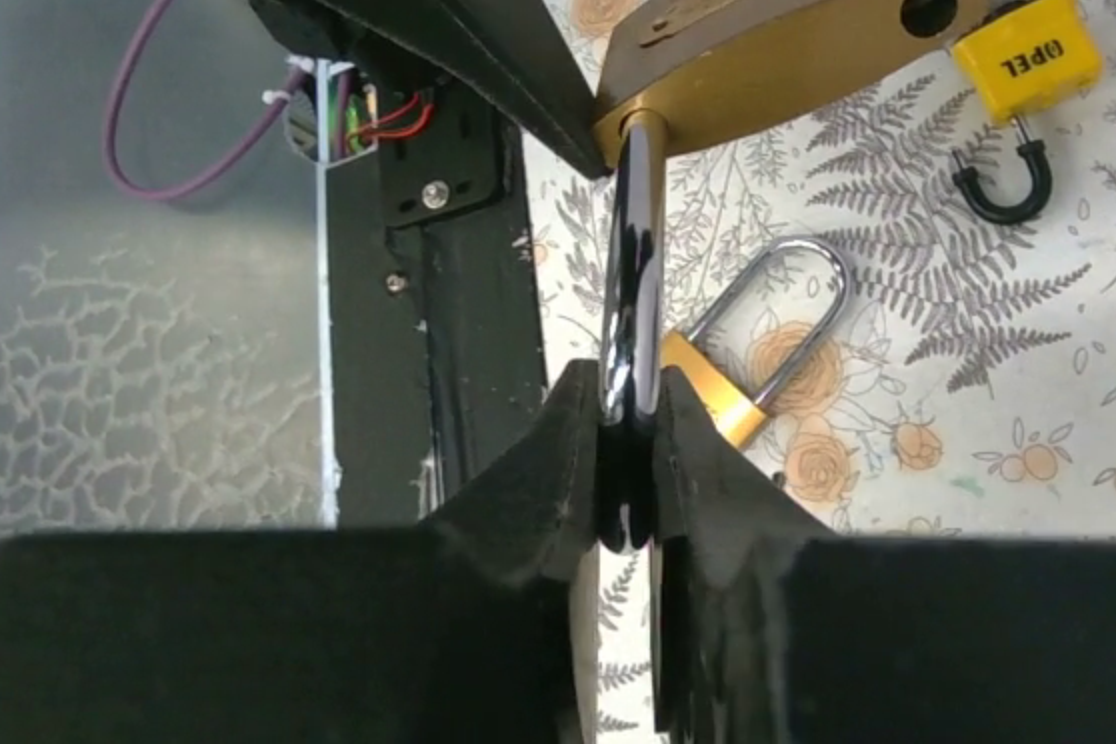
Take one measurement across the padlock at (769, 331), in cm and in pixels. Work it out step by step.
Real size ≈ 4.7 cm
Opposite edges: (728, 285), (800, 365)
Size in the image = √((800 - 728)² + (365 - 285)²) = 108 px
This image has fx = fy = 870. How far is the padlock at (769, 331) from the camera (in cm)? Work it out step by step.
Depth = focal length × real size / size in the image = 870 × 4.7 / 108 = 37.9 cm
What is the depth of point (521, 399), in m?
0.40
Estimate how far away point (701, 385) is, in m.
0.36
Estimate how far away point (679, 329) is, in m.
0.39
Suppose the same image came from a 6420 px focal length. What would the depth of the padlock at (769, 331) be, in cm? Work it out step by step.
Depth = focal length × real size / size in the image = 6420 × 4.7 / 108 = 279.4 cm
